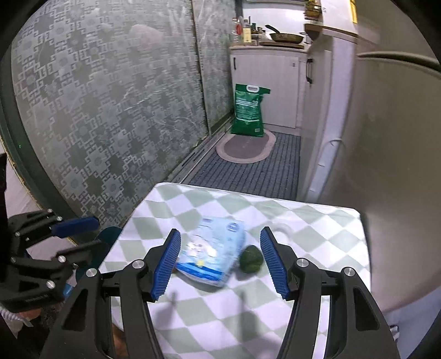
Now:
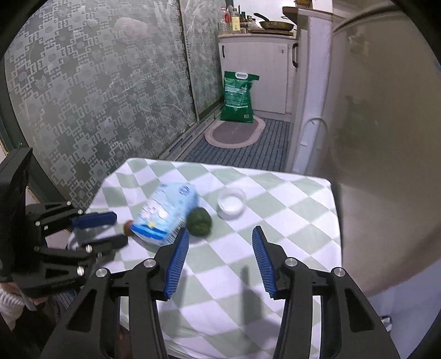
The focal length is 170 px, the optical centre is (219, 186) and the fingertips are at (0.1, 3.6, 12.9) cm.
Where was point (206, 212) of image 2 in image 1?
[259, 250]
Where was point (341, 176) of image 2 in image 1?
[368, 207]
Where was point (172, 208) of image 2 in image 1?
[222, 246]
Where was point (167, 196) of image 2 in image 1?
[213, 232]
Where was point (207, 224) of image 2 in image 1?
[260, 261]
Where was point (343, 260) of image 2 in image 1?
[371, 284]
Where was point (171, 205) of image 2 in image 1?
[220, 242]
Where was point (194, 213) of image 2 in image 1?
[248, 252]
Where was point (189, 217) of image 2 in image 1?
[243, 256]
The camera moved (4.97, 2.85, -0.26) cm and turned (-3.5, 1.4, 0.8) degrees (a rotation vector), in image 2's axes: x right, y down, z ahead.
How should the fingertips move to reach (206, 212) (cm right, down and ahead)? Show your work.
Same point in image 1: (259, 250)
Lens distortion: small
Without the rotation = (259, 250) rotated by (3.5, -1.4, -0.8) degrees = (255, 238)
Parallax in x = 255 - 206 = 49 px
Pixels from centre = 255 - 219 = 36 px
Depth = (focal length * move right - pixels from centre * move ahead) / parallax = (170 * 4.97 - 36 * (-0.26)) / 49 = (844.9 - (-9.36)) / 49 = 854.26 / 49 = 17.4 cm
Right of the camera = (x - centre x) * depth / focal length = (206 - 219) * 17.4 / 170 = -1.3 cm
Down from the camera = (y - centre y) * depth / focal length = (212 - 186) * 17.4 / 170 = 2.7 cm
Offset = (right, down, depth) - fingertips = (-1.3, 2.7, 17.4) - (0.1, 3.6, 12.9) = (-1.4, -0.9, 4.5) cm
Between the fingers? no
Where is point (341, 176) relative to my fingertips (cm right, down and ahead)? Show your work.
Same point in image 1: (368, 207)
Lens distortion: too large to triangulate
Estimated depth ≈ 17.9 cm
Right of the camera ≈ 15.8 cm
Down from the camera ≈ -1.2 cm
Offset = (right, down, depth) - fingertips = (15.8, -1.2, 17.9) - (0.1, 3.6, 12.9) = (15.7, -4.8, 5.0) cm
Between the fingers? no
